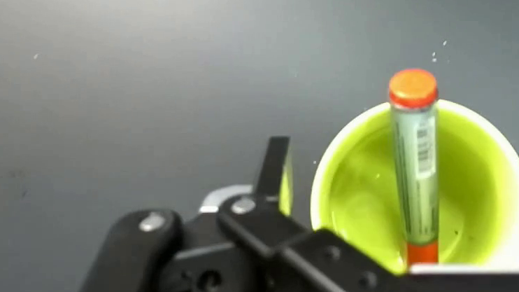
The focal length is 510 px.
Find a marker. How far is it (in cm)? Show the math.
Position in the image: (417, 171)
Edge pixels: (396, 168), (437, 167)
Span in pixels = sqrt((437 - 396)^2 + (168 - 167)^2) = 41 px
Actual span: about 1.6 cm
Depth = focal length * actual span / span in pixels = 510 * 1.6 / 41 = 19.9 cm
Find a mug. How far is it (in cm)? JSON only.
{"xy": [500, 171], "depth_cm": 21.0}
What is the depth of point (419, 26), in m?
0.32
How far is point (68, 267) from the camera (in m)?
0.29
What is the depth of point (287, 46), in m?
0.32
